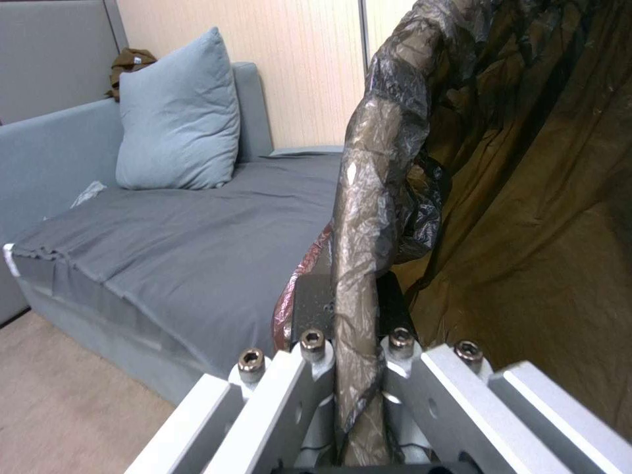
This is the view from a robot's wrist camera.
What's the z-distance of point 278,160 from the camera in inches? 42.5
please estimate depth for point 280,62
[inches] 43.6
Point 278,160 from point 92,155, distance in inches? 31.4
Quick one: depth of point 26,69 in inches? 47.8
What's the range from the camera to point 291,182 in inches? 35.3
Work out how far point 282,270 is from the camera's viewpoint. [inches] 21.6
